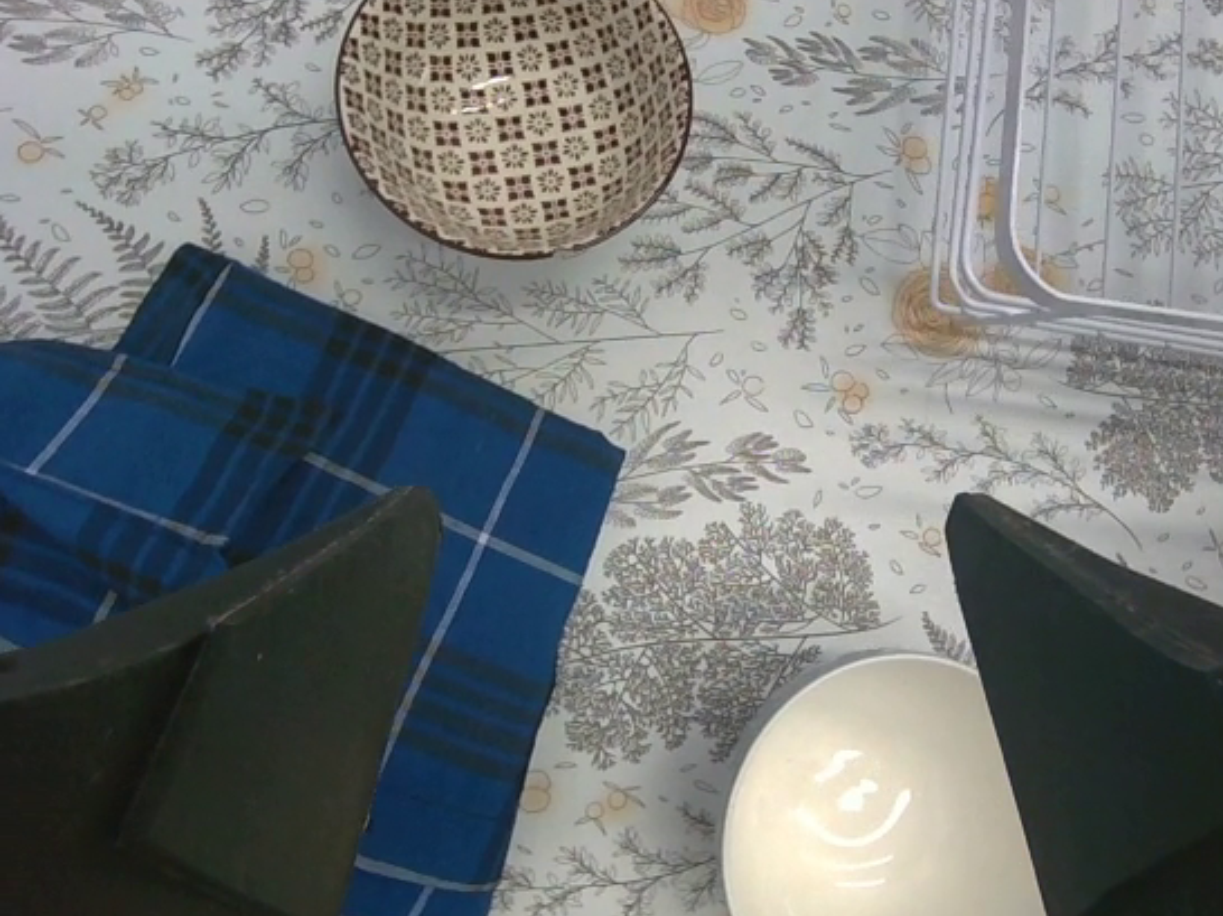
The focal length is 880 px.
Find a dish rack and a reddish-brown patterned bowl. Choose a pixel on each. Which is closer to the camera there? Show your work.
Dish rack: at (1188, 148), depth ≈ 39.3 cm
Reddish-brown patterned bowl: at (516, 77), depth ≈ 34.0 cm
Comparison: 34.0 < 39.3
Closer to the camera: reddish-brown patterned bowl
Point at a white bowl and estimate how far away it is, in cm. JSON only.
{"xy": [874, 823], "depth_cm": 33.5}
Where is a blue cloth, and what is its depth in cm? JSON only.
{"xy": [386, 413], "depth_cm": 31.0}
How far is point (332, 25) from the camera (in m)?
0.348
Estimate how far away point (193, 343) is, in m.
0.305
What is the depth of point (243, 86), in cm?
34.0
